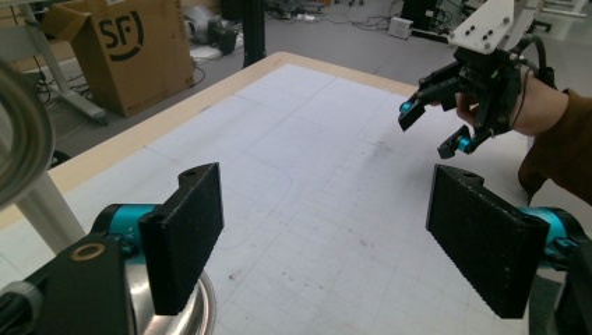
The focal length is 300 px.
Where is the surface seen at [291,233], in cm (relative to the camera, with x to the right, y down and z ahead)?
(-0.6, 7.4, 34.1)

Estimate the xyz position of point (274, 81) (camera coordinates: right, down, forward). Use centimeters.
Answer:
(-4.7, -18.4, 64.9)

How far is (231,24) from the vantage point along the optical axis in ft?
9.283

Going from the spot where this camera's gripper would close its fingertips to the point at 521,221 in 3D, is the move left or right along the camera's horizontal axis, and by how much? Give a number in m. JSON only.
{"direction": "right", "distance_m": 0.041}

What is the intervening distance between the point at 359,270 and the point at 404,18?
11.065ft

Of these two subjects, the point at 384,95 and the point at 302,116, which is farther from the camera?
the point at 384,95

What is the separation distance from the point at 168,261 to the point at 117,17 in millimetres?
1772

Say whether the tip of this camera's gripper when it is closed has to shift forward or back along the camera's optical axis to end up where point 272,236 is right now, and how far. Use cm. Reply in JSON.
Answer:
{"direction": "forward", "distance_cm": 22.4}

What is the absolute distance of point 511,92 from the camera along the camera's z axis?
1.058 feet

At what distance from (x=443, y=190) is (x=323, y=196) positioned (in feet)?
0.976

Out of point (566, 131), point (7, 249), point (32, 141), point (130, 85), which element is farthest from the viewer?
point (130, 85)

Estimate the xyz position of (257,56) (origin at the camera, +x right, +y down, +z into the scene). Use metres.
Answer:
(-0.194, -0.557, 1.516)

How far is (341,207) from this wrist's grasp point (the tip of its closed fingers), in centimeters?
27.1

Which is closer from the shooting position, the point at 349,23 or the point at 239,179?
the point at 239,179

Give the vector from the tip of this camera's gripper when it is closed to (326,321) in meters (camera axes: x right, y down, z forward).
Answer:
(0.017, 0.130, 0.156)

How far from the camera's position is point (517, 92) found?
327mm

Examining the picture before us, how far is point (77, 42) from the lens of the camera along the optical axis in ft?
4.905

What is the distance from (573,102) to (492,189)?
0.135 meters

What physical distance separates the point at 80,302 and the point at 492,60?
394mm

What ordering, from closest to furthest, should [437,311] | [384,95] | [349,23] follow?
[437,311] < [384,95] < [349,23]

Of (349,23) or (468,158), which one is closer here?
(468,158)

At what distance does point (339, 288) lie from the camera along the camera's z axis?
0.968 feet

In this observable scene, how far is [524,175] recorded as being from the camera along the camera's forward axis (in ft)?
1.367

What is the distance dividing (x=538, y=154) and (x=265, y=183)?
0.356m

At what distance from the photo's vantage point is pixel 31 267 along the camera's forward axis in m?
0.294

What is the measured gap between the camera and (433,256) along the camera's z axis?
1.081ft

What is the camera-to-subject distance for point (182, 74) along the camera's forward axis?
75.24 inches
